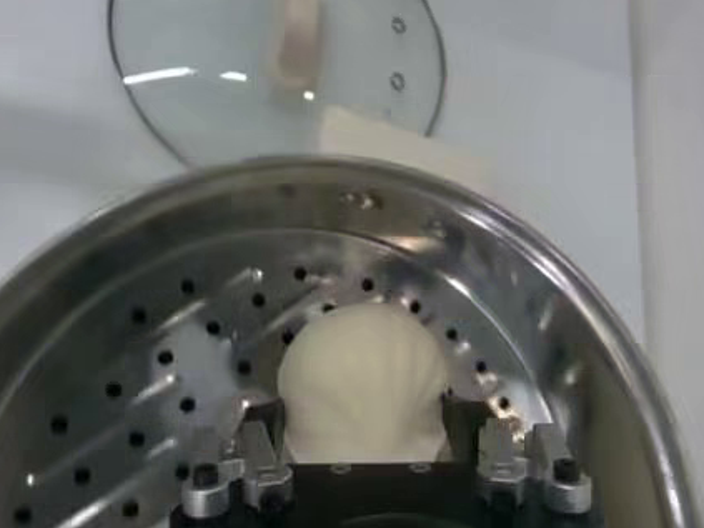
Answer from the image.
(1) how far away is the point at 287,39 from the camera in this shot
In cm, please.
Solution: 41.2 cm
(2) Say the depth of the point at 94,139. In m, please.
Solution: 0.410 m
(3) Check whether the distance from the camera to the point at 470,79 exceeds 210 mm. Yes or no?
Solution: yes
